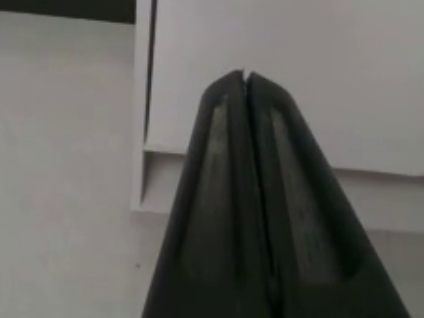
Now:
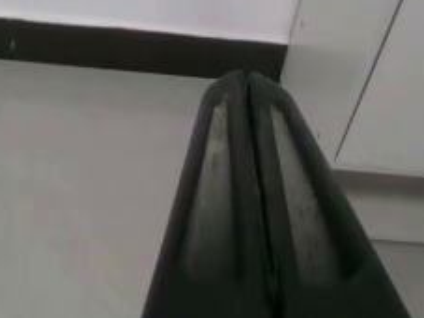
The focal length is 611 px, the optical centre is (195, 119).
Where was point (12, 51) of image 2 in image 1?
out of view
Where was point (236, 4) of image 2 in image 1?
out of view
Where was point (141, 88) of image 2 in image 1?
out of view
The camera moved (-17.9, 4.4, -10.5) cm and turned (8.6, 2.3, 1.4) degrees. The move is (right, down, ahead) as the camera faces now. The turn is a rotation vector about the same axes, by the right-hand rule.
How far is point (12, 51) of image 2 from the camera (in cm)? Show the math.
In image 1: out of view, so can't triangulate
Depth ≈ 71.8 cm
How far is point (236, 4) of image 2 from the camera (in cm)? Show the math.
In image 1: out of view, so can't triangulate
Depth ≈ 68.3 cm
